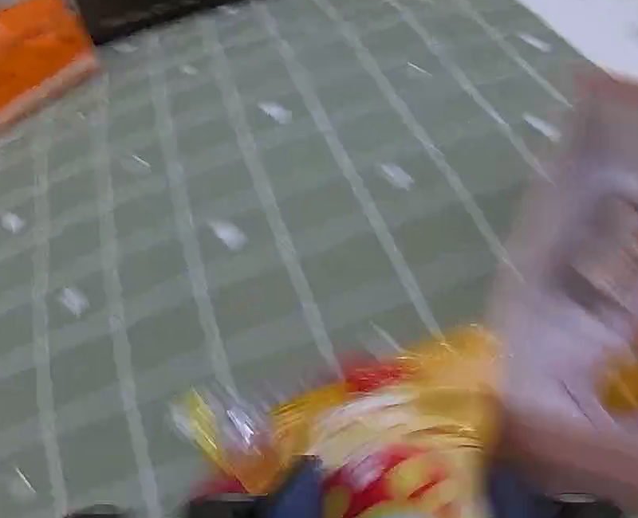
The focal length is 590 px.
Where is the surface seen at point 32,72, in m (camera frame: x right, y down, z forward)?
(-0.242, -0.160, 0.441)

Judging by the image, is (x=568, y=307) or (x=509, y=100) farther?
(x=509, y=100)

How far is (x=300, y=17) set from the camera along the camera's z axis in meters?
0.47

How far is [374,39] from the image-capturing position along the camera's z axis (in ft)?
1.41

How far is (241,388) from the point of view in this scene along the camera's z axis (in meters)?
0.27

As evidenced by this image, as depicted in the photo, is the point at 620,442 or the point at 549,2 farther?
the point at 549,2

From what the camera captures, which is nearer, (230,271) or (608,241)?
(608,241)

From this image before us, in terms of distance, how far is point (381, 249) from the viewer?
1.002ft

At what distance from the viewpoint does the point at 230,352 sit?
283 mm

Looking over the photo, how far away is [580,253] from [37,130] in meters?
0.41

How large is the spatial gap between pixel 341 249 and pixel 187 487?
0.464 ft

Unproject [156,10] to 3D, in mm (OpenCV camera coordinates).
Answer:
(-151, -226, 494)

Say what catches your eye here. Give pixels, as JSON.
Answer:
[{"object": "crinkly yellow packet", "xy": [395, 470]}]

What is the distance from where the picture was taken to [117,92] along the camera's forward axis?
0.45 metres

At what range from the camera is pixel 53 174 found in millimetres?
398

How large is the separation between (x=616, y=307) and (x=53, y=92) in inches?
18.03

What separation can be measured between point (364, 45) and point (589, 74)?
195mm

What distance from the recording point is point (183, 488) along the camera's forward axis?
245 mm
